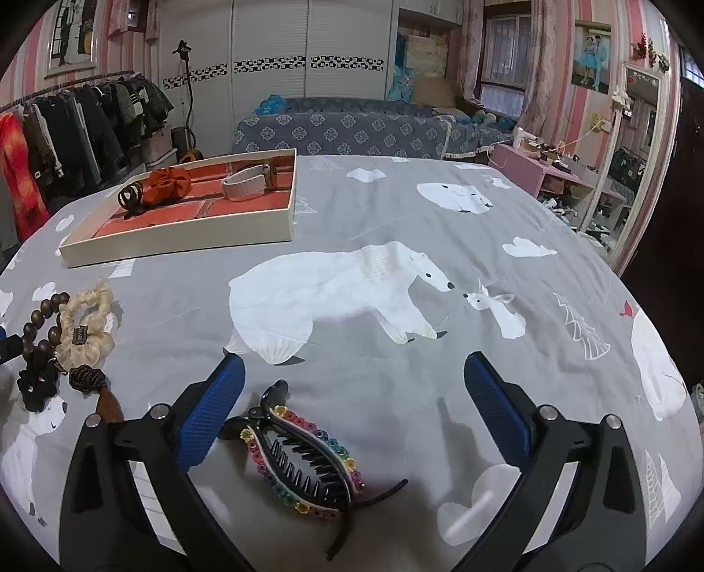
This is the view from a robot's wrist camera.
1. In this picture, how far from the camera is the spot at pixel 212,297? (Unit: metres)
0.20
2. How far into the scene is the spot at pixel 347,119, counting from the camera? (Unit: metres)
1.35
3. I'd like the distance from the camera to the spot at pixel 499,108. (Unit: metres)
2.39
